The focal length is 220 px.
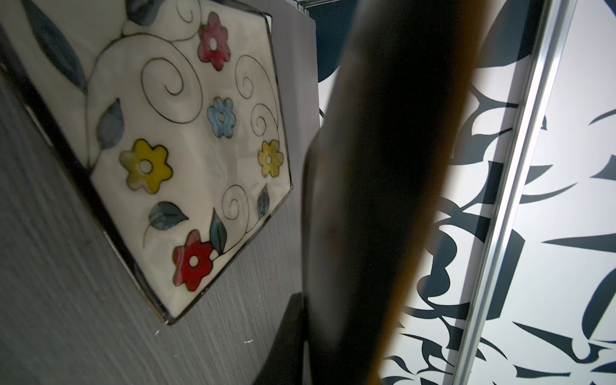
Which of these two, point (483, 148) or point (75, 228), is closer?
point (75, 228)

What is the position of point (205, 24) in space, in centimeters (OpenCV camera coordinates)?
(-9.0, -12.1, 17.4)

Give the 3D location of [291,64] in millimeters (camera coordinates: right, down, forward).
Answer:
(-42, -190, 364)

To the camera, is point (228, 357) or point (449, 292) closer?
point (228, 357)

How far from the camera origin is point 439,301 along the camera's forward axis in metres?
0.613

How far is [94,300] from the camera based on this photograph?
0.143 metres

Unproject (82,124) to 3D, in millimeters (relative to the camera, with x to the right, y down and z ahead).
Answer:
(-120, -29, 110)

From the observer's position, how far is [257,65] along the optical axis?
0.241 metres

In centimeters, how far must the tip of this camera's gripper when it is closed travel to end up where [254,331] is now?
29.1

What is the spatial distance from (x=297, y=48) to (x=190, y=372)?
1.462ft

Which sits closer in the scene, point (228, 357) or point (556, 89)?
point (228, 357)

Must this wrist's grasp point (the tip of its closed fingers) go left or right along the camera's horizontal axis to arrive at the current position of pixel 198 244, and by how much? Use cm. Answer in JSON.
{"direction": "left", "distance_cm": 10.2}

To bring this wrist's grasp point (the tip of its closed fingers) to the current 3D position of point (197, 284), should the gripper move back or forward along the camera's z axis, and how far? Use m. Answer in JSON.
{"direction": "forward", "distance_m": 0.087}

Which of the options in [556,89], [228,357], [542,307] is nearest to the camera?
[228,357]

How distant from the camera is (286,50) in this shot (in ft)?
1.140

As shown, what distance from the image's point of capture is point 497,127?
0.425 meters

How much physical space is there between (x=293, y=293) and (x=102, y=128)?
410mm

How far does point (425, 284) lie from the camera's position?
2.004 feet

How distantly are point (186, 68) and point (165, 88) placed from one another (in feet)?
0.081

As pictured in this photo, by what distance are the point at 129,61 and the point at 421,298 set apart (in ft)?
2.491

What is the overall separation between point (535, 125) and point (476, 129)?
0.281 feet

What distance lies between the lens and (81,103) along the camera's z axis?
0.360 feet

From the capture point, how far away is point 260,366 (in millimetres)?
342

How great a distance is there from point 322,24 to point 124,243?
1.658 ft

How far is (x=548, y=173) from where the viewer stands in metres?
0.418

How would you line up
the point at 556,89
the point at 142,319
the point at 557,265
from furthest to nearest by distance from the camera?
the point at 557,265, the point at 556,89, the point at 142,319

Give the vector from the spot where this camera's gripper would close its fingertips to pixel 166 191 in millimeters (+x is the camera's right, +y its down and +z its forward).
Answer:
(-110, -46, 64)
